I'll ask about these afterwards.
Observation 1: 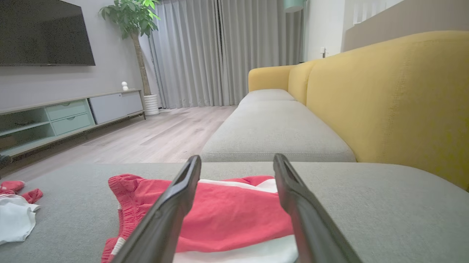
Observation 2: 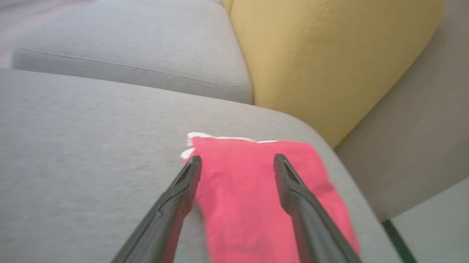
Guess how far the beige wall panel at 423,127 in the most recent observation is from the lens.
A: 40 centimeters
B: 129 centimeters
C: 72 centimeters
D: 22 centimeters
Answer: A
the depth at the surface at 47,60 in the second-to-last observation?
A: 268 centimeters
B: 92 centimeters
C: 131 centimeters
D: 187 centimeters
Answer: D
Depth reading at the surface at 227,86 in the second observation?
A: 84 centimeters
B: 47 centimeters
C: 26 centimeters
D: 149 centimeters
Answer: B
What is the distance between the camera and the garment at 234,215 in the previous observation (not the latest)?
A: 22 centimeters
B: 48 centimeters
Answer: A
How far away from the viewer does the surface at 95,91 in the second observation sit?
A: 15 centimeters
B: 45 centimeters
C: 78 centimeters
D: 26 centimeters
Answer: D
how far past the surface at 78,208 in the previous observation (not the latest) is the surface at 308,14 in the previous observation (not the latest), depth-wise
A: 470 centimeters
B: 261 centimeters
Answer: B
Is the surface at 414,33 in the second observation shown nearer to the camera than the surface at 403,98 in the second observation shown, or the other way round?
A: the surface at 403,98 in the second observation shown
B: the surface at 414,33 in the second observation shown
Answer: B
